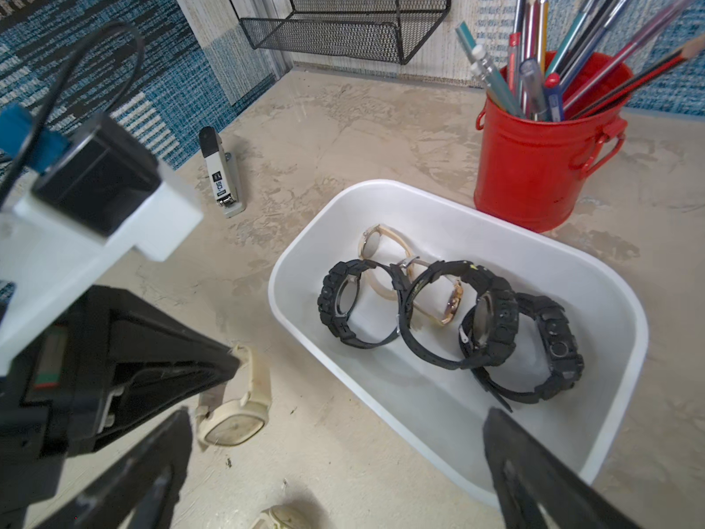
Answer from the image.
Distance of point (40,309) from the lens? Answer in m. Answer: ~0.107 m
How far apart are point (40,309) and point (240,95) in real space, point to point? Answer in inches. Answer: ~27.1 in
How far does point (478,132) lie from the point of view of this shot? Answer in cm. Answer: ~40.8 cm
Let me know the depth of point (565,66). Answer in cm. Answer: ~25.3 cm
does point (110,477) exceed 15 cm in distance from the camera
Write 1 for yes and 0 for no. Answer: 0
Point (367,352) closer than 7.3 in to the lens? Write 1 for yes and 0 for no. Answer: 0
